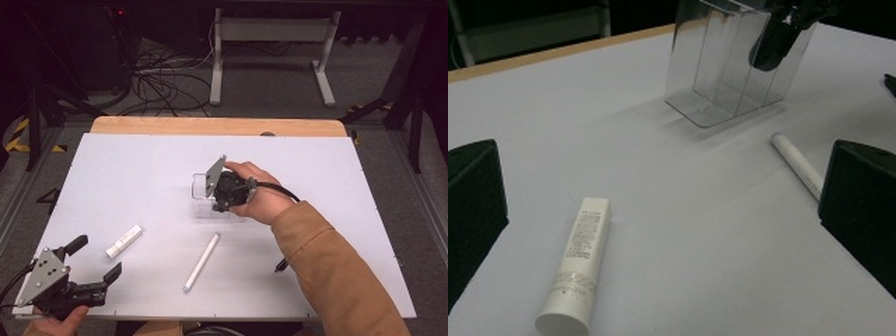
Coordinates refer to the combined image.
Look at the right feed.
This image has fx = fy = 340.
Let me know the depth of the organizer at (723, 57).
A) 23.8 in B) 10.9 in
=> B
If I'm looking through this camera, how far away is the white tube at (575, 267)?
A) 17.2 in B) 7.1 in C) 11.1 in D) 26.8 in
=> B
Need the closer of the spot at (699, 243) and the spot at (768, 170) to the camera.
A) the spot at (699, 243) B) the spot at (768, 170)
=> A
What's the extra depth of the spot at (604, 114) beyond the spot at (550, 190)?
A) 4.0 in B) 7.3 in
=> A
